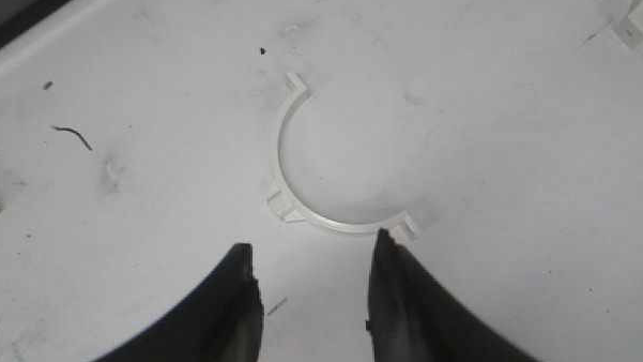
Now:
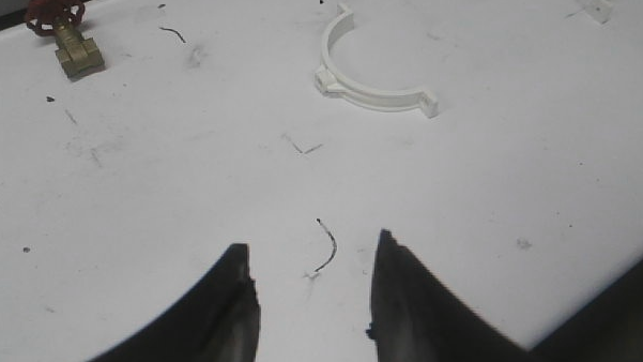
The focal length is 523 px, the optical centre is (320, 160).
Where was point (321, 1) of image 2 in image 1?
[262, 50]
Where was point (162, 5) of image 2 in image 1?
[48, 84]
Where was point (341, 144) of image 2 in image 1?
[310, 297]
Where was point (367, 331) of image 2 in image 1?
out of view
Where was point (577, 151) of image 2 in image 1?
[589, 276]
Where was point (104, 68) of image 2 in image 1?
out of view
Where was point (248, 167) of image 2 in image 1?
hidden
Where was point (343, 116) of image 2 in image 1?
[309, 251]
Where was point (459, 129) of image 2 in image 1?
[450, 257]
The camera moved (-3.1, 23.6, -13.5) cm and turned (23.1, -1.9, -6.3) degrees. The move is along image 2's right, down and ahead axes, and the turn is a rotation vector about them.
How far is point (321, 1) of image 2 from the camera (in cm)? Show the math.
Same point in image 1: (262, 50)
Lens distortion: small
Corrected for the turn = (262, 50) rotated by (-23.1, 1.9, 6.3) degrees = (281, 259)
Shift in y = 259 − 1 = 258 px
Pixels from centre = 259 − 160 = 99 px
Depth = (focal length × move down − pixels from centre × move ahead) ÷ shift = (523 × 23.6 − 99 × (-13.5)) ÷ 258 = (12342.8 − (-1336.5)) ÷ 258 = 13679.3 ÷ 258 = 53.0 cm
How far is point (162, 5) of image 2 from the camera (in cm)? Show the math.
Same point in image 1: (48, 84)
Lens distortion: small
Corrected for the turn = (48, 84) rotated by (-23.1, 1.9, 6.3) degrees = (65, 269)
Shift in y = 269 − 5 = 264 px
Pixels from centre = 269 − 160 = 109 px
Depth = (focal length × move down − pixels from centre × move ahead) ÷ shift = (523 × 23.6 − 109 × (-13.5)) ÷ 264 = (12342.8 − (-1471.5)) ÷ 264 = 13814.3 ÷ 264 = 52.3 cm
